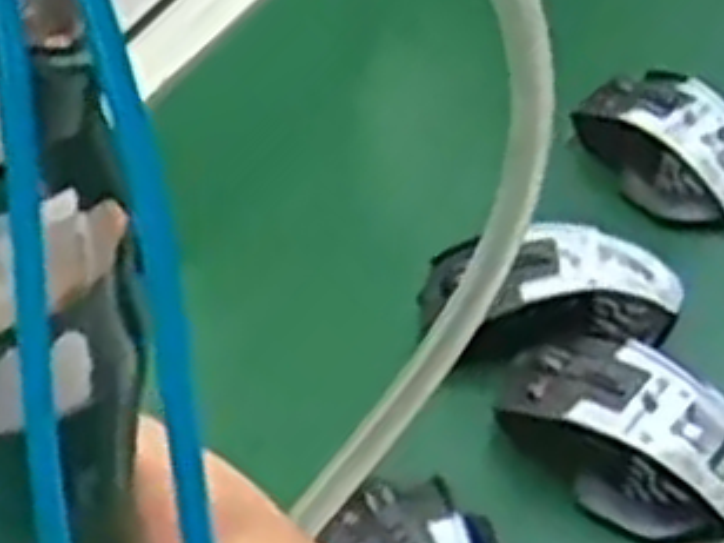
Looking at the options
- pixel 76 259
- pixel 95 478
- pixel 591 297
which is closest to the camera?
pixel 76 259

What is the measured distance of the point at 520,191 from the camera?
11.96 inches

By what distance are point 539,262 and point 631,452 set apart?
114mm

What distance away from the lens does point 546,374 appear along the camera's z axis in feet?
2.135

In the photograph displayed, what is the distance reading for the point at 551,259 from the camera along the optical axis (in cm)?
69.5

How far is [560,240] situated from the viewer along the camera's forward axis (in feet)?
2.309

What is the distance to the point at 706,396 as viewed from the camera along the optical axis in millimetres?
624

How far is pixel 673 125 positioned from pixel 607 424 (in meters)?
0.203

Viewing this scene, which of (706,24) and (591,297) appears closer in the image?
(591,297)

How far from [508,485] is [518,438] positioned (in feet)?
0.065

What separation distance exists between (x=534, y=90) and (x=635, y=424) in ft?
1.164

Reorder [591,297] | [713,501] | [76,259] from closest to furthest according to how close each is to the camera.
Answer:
[76,259], [713,501], [591,297]

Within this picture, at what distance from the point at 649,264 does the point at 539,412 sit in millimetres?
112

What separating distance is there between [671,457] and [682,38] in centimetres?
75.7

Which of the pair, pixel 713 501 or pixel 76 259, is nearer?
pixel 76 259

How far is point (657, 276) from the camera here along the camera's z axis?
0.706m

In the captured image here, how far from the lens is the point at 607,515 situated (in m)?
0.626

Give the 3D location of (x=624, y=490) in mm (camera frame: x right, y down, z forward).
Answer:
(106, 88, 620)

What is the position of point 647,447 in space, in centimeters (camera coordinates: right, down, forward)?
(11.4, 7.1, 61.4)

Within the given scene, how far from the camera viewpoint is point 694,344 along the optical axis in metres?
1.458

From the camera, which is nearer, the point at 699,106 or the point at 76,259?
the point at 76,259

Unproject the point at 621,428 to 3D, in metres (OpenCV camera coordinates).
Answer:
(0.105, 0.064, 0.620)

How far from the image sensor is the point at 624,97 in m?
0.783
